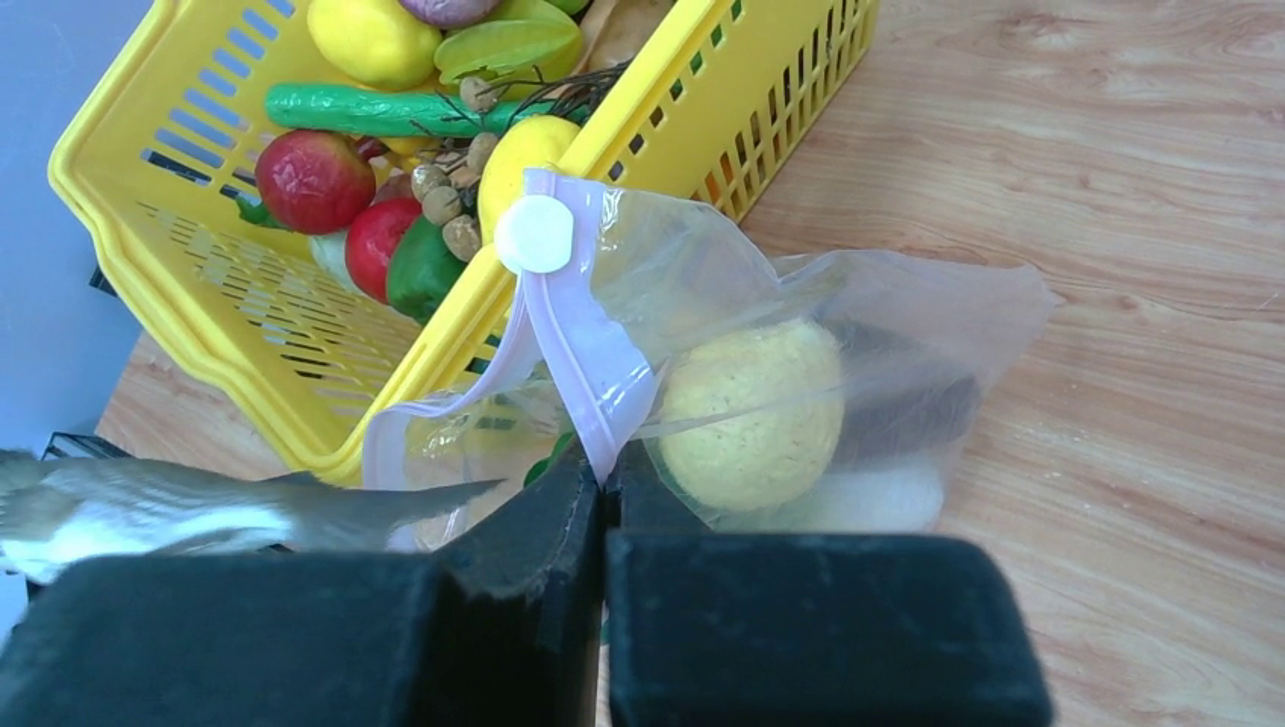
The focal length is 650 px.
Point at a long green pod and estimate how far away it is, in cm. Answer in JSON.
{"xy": [328, 106], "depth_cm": 41.4}
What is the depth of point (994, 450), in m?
0.39
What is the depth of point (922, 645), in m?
0.03
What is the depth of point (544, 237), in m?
0.13
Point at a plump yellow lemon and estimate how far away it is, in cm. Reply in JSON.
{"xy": [376, 44], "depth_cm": 40.4}
